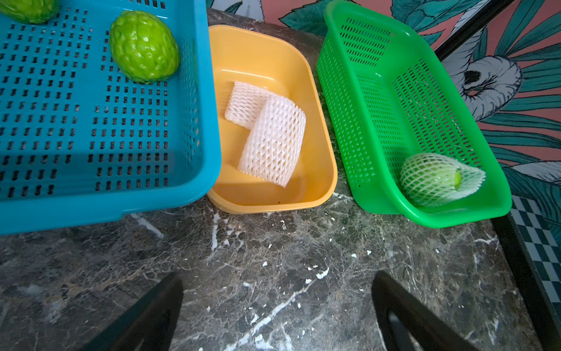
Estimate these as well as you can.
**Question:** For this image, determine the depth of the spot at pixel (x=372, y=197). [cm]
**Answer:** Approx. 26.9 centimeters.

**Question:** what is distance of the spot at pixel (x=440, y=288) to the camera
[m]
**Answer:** Approx. 0.309 meters.

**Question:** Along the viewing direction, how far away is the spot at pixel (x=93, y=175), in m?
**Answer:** Approx. 0.206 meters.

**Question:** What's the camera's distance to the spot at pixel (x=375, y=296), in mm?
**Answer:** Approx. 93 millimeters.

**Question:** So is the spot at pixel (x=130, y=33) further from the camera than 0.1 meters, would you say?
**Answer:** Yep.

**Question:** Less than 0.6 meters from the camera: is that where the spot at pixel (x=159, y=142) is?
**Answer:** Yep.

